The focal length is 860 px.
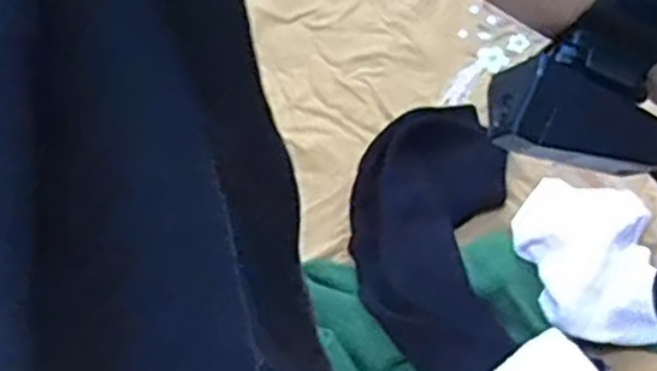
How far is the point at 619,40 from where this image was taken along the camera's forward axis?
0.289 meters

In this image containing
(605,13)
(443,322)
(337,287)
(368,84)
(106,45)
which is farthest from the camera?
(368,84)

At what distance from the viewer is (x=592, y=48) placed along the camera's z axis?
0.295 metres

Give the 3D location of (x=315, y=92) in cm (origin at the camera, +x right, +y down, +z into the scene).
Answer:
(-1.5, -13.1, 122.3)

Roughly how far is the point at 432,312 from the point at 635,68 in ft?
2.261

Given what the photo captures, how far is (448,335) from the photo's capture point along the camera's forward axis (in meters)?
0.947

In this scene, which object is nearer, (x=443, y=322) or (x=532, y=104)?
(x=532, y=104)

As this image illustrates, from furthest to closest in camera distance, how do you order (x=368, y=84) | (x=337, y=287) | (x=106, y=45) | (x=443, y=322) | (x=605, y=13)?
(x=368, y=84), (x=337, y=287), (x=443, y=322), (x=605, y=13), (x=106, y=45)

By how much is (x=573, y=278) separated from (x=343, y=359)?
0.930ft

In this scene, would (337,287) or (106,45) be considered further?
(337,287)

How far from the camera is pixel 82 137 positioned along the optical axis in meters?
0.234

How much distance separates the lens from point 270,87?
4.122 ft

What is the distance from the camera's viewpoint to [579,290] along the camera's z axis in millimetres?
957

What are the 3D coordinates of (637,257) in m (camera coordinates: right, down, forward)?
(0.366, 0.086, 0.978)

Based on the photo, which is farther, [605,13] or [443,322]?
[443,322]

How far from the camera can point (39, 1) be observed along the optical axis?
0.723 ft

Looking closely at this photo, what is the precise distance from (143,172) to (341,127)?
37.70 inches

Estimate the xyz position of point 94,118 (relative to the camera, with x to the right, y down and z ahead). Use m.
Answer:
(-0.059, -0.017, 0.234)

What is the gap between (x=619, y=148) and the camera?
0.991 ft

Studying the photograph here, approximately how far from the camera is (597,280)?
0.961 m

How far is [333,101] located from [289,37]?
11.6 cm

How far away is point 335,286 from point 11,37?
854 millimetres

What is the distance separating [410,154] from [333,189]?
0.119 meters
